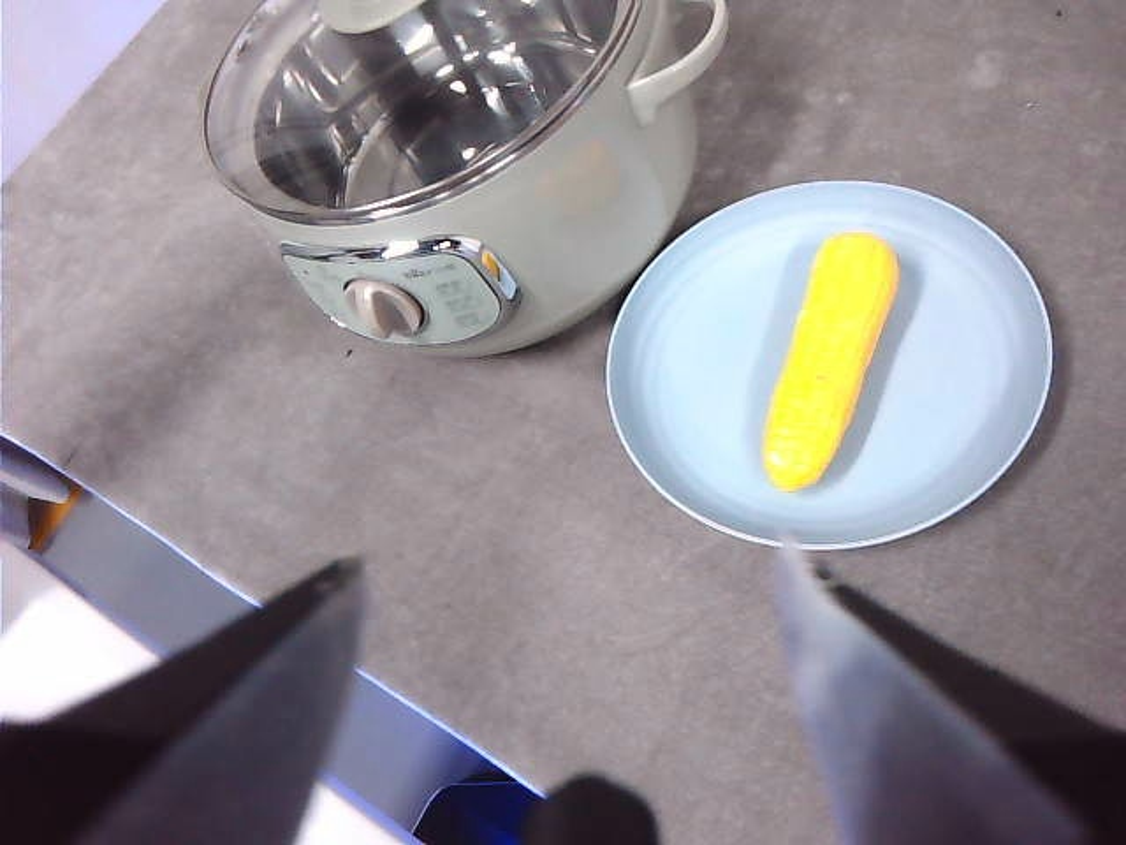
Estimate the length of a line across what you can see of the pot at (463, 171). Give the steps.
Physical size ≈ 23.5 cm
Edge pixels: (220, 177), (690, 177)
Size in the image = 690 - 220 = 470 px
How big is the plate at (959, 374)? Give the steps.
Physical size ≈ 19.8 cm
Edge pixels: (607, 365), (1051, 365)
Size in the image = 1051 - 607 = 444 px
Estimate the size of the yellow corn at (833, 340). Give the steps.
Physical size ≈ 12.9 cm
Edge pixels: (784, 490), (869, 234)
Size in the image = sqrt((869 - 784)^2 + (490 - 234)^2) = 270 px
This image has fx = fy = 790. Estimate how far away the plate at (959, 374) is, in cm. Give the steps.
Distance from the camera = focal length * physical size / size in the image = 790 * 19.8 / 444 = 35.2 cm
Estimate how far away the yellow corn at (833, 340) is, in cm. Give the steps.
Distance from the camera = focal length * physical size / size in the image = 790 * 12.9 / 270 = 37.7 cm
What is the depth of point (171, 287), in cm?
57.7
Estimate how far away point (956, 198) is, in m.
0.415
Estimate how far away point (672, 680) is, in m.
0.348
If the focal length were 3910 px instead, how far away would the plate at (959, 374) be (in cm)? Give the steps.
Distance from the camera = focal length * physical size / size in the image = 3910 * 19.8 / 444 = 174.4 cm
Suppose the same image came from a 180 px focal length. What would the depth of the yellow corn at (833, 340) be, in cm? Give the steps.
Distance from the camera = focal length * physical size / size in the image = 180 * 12.9 / 270 = 8.6 cm
